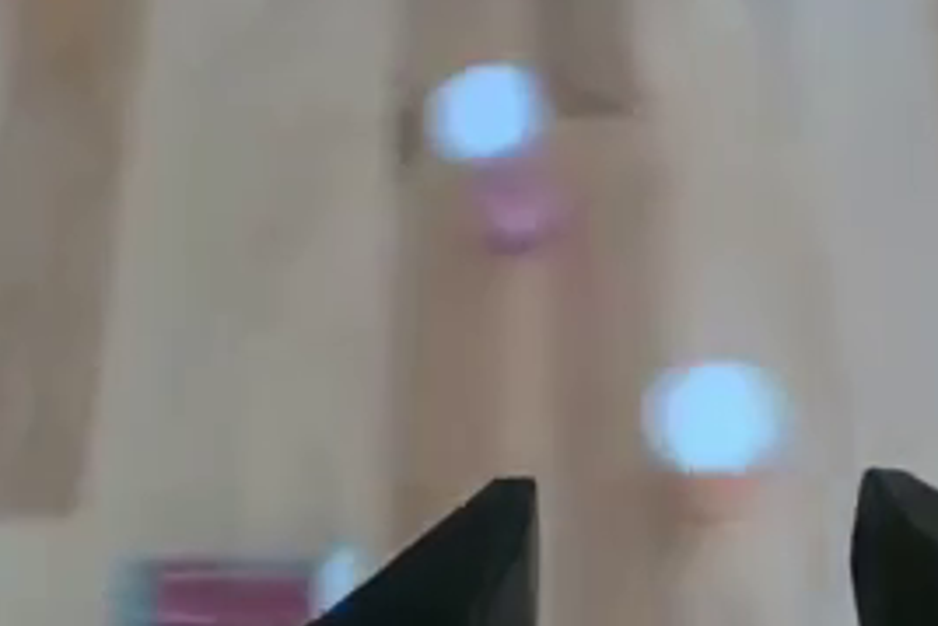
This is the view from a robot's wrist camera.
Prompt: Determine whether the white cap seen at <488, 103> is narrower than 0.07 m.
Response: yes

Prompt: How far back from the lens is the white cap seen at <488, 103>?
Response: It's 0.29 m away.

